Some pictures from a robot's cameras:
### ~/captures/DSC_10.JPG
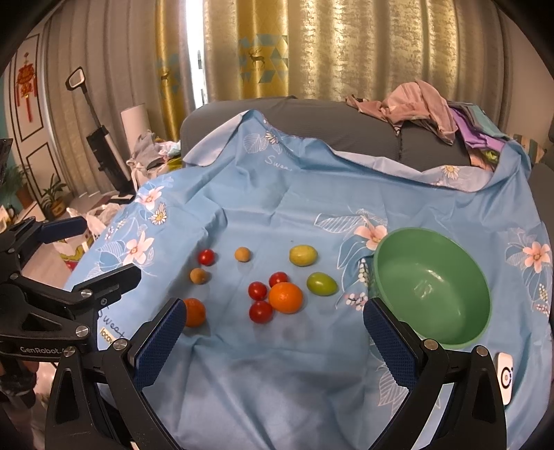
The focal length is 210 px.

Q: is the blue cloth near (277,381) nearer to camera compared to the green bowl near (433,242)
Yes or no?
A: Yes.
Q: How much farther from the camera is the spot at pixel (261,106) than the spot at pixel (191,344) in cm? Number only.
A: 38.9
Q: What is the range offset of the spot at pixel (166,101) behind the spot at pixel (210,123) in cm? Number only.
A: 29.5
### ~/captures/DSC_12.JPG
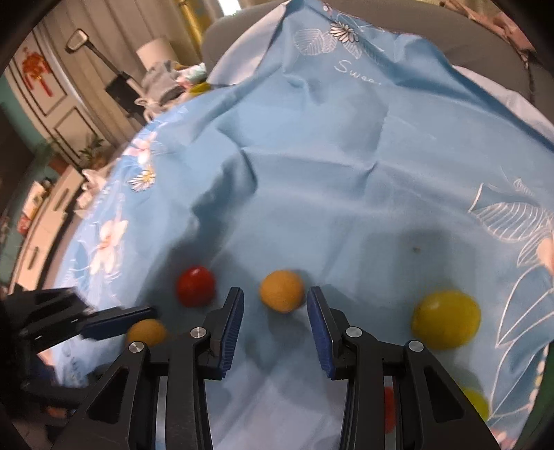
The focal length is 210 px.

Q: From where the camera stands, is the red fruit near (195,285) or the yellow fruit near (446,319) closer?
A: yellow fruit
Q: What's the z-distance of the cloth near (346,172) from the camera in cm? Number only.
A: 14.0
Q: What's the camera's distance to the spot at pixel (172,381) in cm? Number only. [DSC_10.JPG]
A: 19.1
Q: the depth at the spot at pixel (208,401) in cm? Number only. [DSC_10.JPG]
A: 18.0
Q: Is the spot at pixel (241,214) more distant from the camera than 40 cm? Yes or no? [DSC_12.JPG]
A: No.
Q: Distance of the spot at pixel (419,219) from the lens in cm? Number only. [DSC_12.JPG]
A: 12.7
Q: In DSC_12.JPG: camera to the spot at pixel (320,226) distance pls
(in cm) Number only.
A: 15.1
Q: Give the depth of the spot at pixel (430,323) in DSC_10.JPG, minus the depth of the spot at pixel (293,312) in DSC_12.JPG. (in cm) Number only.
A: 11.5
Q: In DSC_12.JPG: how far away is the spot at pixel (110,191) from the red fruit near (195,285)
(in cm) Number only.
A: 27.2
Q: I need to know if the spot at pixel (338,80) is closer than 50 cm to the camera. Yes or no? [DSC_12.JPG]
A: Yes.
